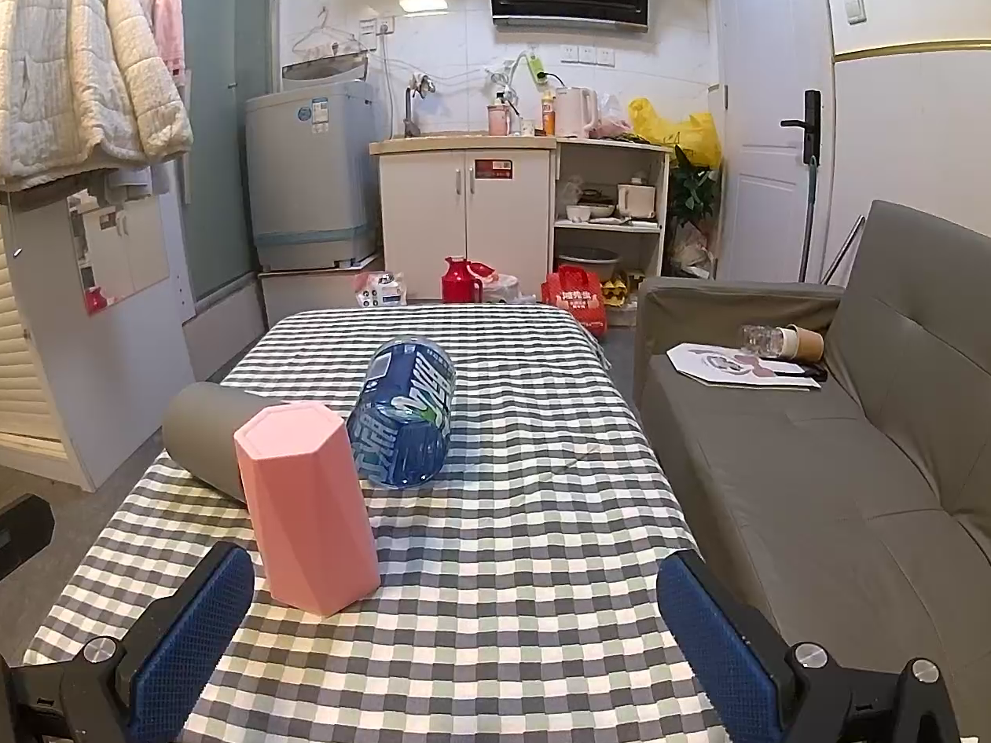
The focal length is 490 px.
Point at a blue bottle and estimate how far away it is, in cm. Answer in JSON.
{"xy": [407, 411], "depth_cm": 28.9}
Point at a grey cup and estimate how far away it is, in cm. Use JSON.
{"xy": [207, 439], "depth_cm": 27.9}
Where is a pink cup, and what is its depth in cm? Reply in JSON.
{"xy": [309, 506], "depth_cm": 20.4}
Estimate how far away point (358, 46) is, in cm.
186.3
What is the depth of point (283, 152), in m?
1.706
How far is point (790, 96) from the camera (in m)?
1.089
